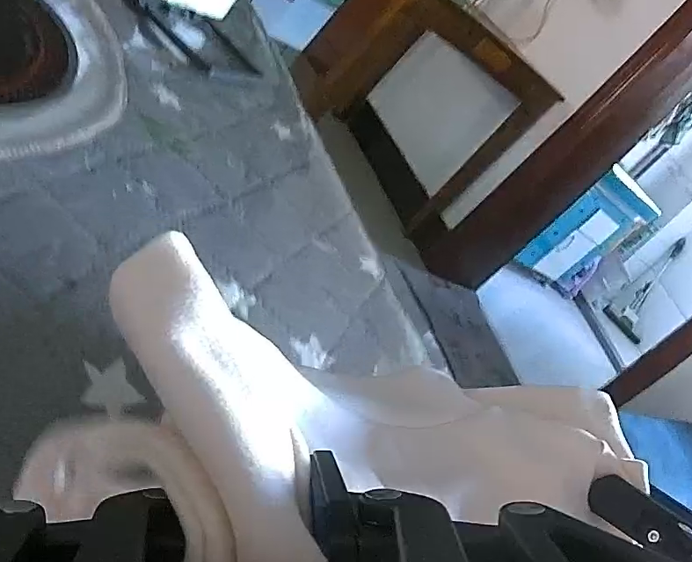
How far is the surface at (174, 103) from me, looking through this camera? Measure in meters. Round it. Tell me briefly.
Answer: From the lens, the surface at (174, 103) is about 0.4 metres away.
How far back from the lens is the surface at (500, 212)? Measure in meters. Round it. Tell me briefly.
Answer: The distance between the lens and the surface at (500, 212) is 2.2 metres.
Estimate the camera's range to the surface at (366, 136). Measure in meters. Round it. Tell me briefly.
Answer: The surface at (366, 136) is at a depth of 2.7 metres.
